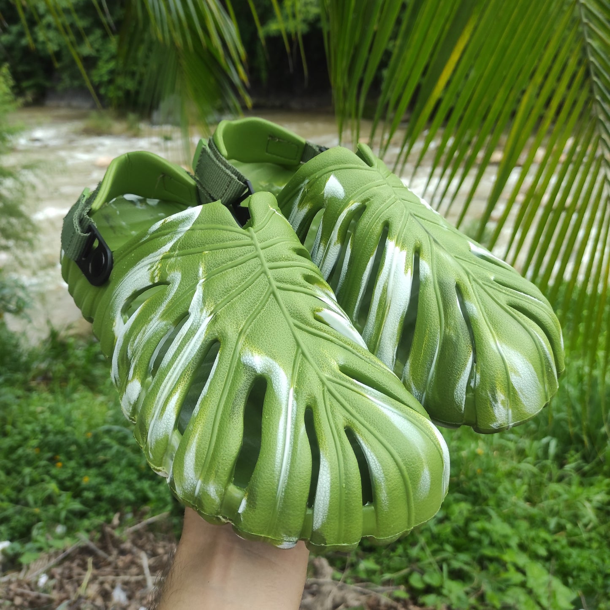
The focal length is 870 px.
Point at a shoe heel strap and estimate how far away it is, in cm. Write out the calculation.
Pixel: (112, 186)
Endpoints: (63, 255), (169, 162)
Span in pixels = √((169 − 63)² + (255 − 162)²) = 141 px
Actual span ≈ 8.6 cm
Depth = focal length × actual span / span in pixels = 870 × 8.6 / 141 = 53.1 cm
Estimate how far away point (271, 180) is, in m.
0.581
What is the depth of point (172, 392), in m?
0.402
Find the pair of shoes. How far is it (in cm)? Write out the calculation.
Pixel: (285, 335)
Endpoints: (102, 181), (446, 474)
Span in pixels = √((446 − 102)² + (474 − 181)²) = 452 px
Actual span ≈ 22.0 cm
Depth = focal length × actual span / span in pixels = 870 × 22.0 / 452 = 42.3 cm
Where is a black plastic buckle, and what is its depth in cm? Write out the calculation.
Pixel: (96, 258)
Endpoints: (94, 225), (97, 285)
Span in pixels = √((97 − 94)² + (285 − 225)²) = 60 px
Actual span ≈ 3.4 cm
Depth = focal length × actual span / span in pixels = 870 × 3.4 / 60 = 49.3 cm
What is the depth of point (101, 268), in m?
0.482
